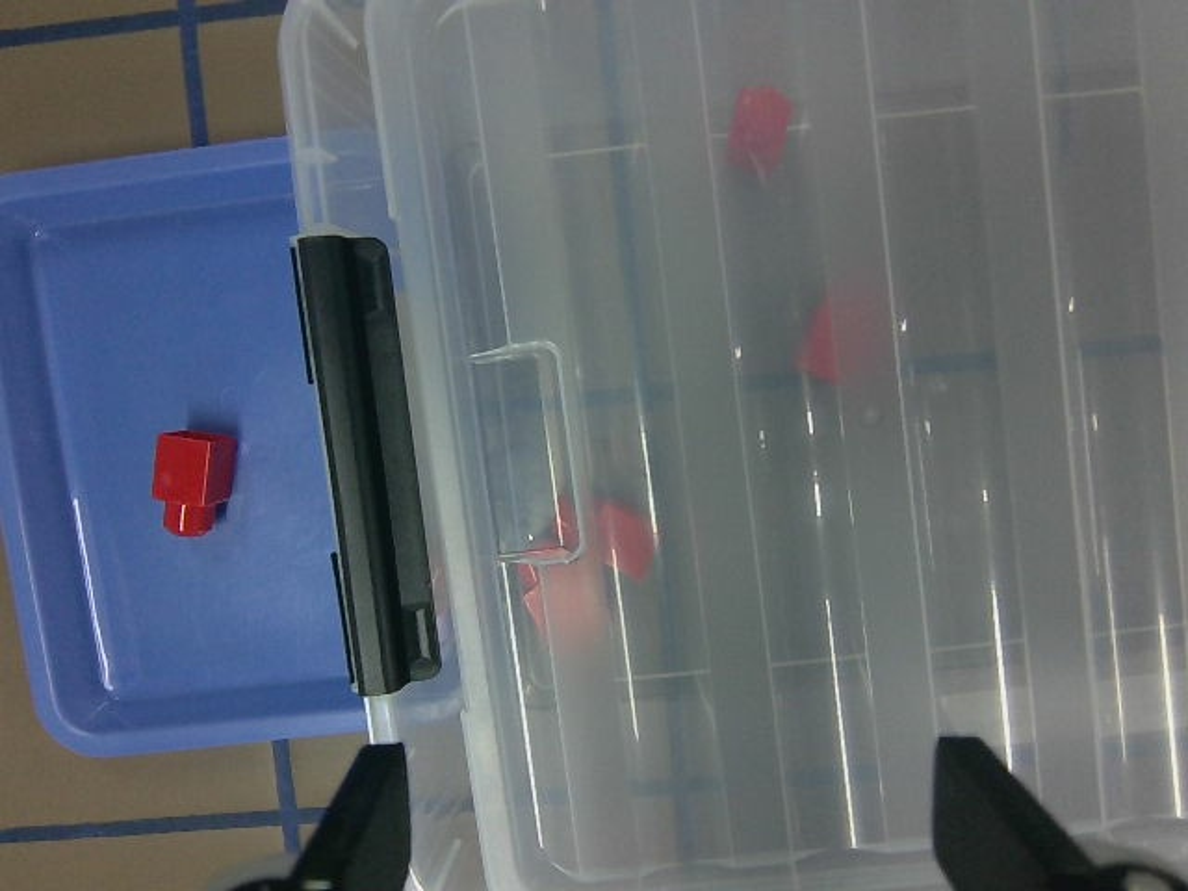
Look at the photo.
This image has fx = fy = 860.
how wide the black latch is, in cm? Just the number. Answer: 3.2
how far away is the black latch from the camera in this shot
In cm, please. Just the number. Answer: 32.5
What is the longest dimension of the black latch, in cm? Just the number. Answer: 17.3
